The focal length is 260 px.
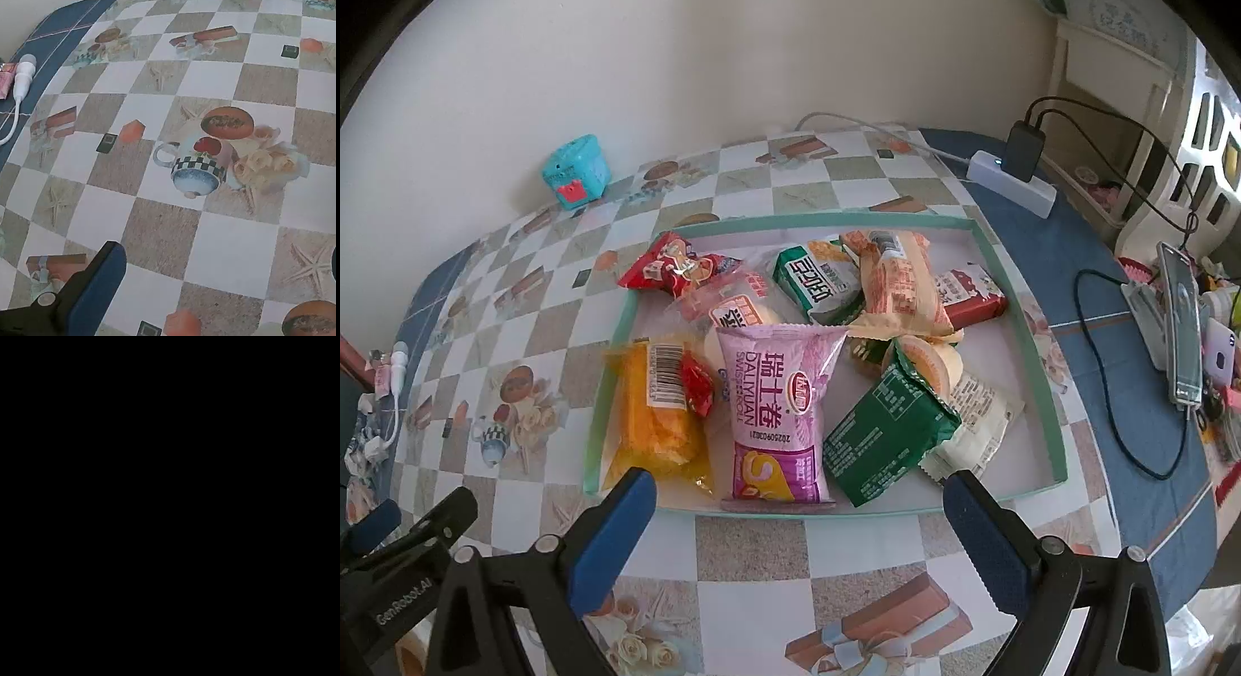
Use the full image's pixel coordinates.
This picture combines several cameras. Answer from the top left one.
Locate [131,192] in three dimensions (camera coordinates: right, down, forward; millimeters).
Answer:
(-36, 24, 253)

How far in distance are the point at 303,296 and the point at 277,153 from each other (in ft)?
0.418

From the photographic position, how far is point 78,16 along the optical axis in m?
0.516

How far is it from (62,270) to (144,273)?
0.311ft

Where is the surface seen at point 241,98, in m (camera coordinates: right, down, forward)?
(0.076, -0.074, 0.262)

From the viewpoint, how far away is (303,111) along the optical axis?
0.759ft

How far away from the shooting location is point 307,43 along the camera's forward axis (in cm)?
27.1

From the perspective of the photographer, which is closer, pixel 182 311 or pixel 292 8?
pixel 182 311

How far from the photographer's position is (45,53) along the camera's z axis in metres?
0.477

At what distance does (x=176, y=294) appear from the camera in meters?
0.196

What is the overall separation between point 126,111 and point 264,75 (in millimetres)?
164

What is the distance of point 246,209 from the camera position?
0.686 feet

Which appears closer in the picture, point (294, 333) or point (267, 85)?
point (294, 333)

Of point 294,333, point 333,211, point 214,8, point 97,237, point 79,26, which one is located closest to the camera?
point 294,333

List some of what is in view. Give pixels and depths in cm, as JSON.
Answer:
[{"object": "counter", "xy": [186, 92], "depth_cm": 29.0}]

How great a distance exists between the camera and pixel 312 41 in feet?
0.886

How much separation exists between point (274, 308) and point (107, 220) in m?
0.168

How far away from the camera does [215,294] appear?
187 mm
